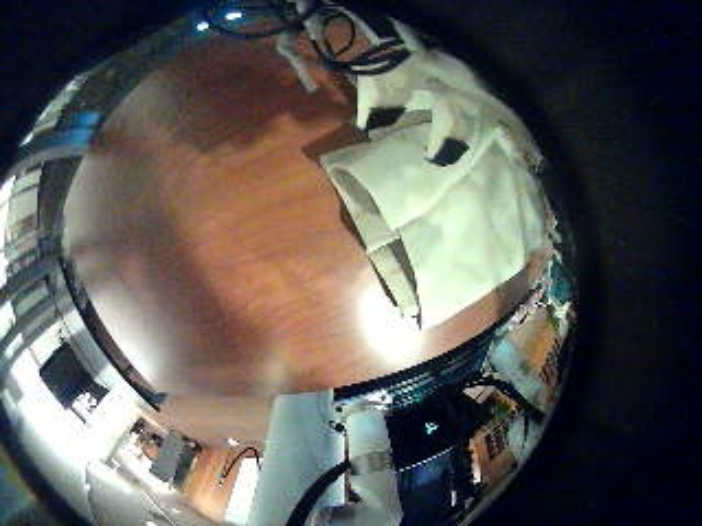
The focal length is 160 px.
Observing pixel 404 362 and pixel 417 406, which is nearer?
pixel 404 362

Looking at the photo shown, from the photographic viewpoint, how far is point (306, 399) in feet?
3.124

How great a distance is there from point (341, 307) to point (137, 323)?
337 millimetres

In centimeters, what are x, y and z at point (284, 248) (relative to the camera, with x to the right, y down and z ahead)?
(-0.1, -4.0, 14.9)

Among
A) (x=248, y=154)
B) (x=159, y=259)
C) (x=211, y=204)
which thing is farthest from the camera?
(x=159, y=259)

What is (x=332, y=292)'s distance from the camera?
0.530 feet

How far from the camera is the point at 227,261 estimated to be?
16.2 centimetres

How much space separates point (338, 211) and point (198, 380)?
348 millimetres

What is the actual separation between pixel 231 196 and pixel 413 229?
0.156 m

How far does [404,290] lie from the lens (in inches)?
5.18

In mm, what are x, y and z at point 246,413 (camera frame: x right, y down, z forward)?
(-474, 1498, 1701)

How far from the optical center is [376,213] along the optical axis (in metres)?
0.108

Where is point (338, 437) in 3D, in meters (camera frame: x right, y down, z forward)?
(0.288, 0.787, 0.670)

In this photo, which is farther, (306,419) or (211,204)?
(306,419)

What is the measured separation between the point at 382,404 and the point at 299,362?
0.933 ft

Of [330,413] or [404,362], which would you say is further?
[330,413]

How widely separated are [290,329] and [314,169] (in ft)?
0.538

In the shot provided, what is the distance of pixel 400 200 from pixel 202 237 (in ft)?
0.568

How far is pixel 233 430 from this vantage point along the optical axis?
6.798 ft

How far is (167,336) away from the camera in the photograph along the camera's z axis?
227 millimetres

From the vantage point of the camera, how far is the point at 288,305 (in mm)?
174

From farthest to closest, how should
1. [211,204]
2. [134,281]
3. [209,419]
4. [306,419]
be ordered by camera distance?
[209,419]
[306,419]
[134,281]
[211,204]

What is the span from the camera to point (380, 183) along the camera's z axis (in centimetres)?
7.7
